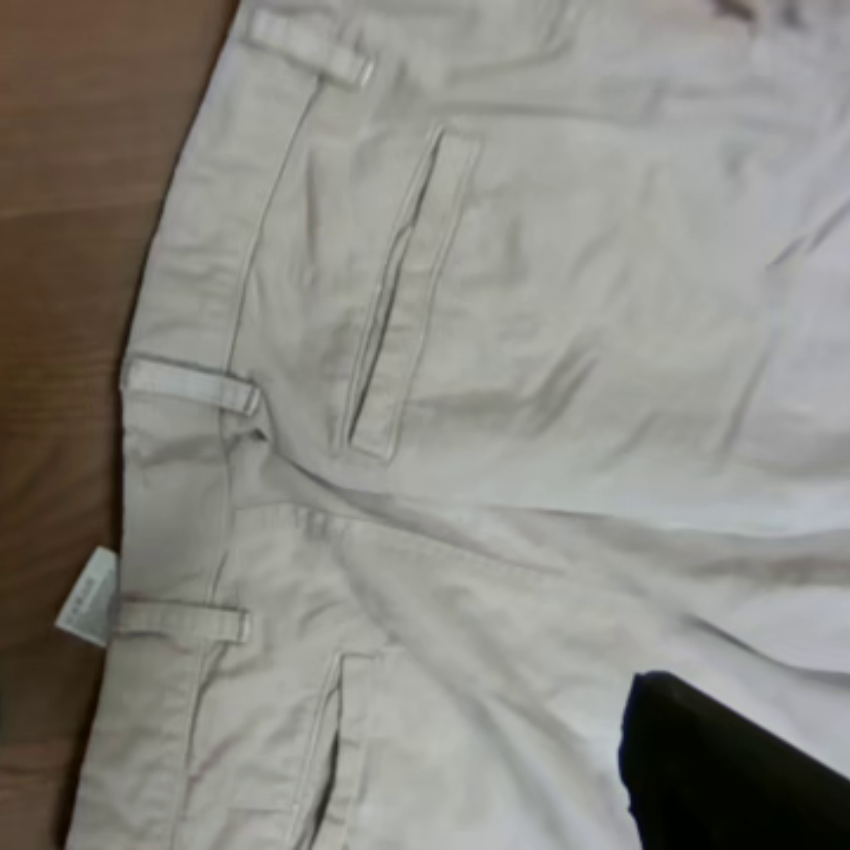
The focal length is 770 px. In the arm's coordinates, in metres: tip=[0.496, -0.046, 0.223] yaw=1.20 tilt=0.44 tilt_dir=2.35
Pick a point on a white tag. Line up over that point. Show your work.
White tag: at (83, 617)
Where the gripper would land: (210, 475)
Gap right in the image ≈ -0.051 m
Gap up in the image ≈ -0.059 m
Image right, in the arm's axes = (cos(yaw), sin(yaw)) = (cos(1.20), sin(1.20)) = (0.362, 0.932)
Image up, in the arm's axes = (-sin(yaw), cos(yaw)) = (-0.932, 0.362)
Move = gap right × image right + gap up × image up = -0.051 × (0.362, 0.932) + (-0.059) × (-0.932, 0.362) = (0.037, -0.069) m
Target = tip + move = (0.496, -0.046) + (0.037, -0.069) = (0.533, -0.115) m
Length of the move = √(0.037² + (-0.069)²) = 0.078 m
Lined up before moving (within 0.02 m)? 0.078 ≥ 0.02, so no
